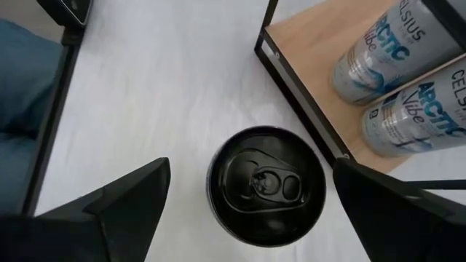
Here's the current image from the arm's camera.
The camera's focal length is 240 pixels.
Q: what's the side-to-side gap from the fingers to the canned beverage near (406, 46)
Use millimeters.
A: right 110
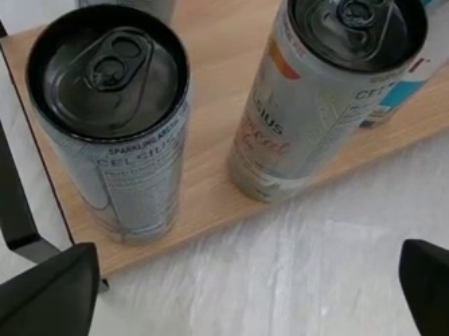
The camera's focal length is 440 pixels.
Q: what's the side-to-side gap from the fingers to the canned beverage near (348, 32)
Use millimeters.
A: right 42
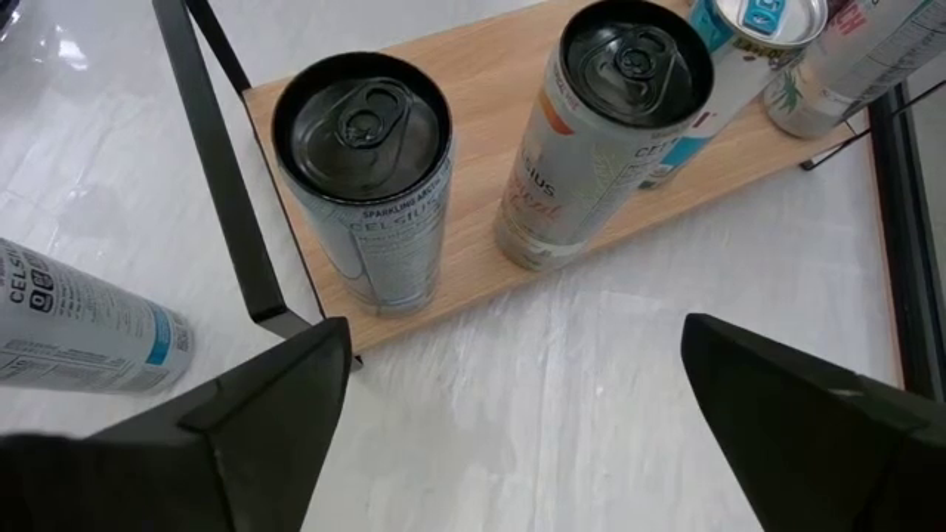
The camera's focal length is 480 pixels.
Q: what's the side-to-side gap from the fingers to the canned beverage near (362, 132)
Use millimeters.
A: left 44
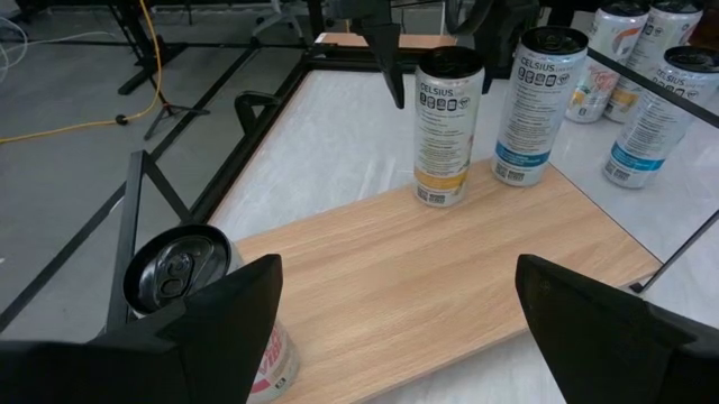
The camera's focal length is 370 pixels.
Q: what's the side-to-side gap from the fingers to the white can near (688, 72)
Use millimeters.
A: right 306
